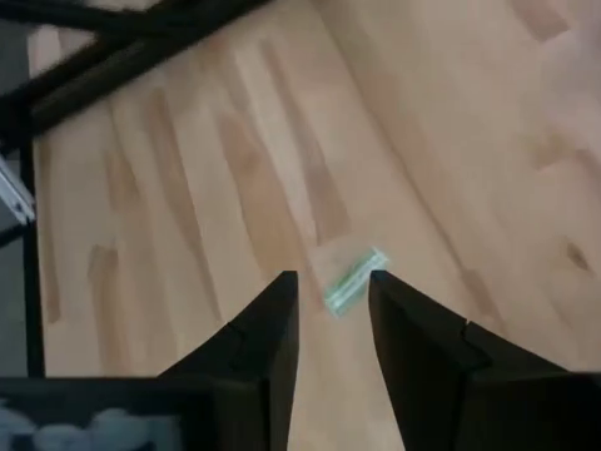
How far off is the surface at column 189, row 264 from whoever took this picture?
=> approx. 36.7 centimeters
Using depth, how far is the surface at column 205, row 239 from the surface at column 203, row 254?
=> approx. 1.4 centimeters
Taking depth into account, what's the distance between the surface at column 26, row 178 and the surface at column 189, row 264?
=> approx. 27.0 centimeters
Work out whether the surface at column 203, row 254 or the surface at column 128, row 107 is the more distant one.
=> the surface at column 128, row 107
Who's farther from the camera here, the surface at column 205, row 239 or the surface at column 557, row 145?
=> the surface at column 205, row 239
